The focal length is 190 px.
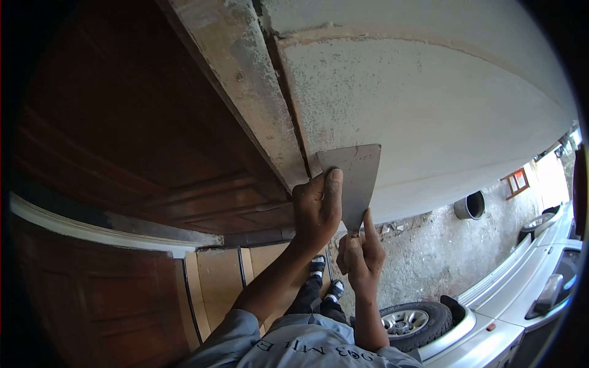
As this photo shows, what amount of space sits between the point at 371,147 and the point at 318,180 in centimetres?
7.1

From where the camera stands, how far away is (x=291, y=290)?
1.308 m

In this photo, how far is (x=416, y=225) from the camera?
1513 millimetres

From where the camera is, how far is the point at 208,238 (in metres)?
1.259

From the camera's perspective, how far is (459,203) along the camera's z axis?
139.8 cm

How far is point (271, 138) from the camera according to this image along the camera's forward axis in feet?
0.552

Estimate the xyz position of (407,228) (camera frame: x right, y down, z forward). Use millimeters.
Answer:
(994, 341, 1521)

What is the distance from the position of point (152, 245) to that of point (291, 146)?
1.038 m

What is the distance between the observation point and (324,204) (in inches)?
8.33

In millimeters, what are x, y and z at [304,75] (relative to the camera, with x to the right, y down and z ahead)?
(3, -71, 99)

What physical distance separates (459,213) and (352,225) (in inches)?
79.85

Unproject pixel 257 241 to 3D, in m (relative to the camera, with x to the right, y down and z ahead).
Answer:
(-0.347, 0.412, 1.502)

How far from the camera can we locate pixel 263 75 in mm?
98

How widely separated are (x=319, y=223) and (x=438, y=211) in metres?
1.917

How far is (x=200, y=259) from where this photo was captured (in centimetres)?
123.3

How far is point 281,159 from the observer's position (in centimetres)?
21.1
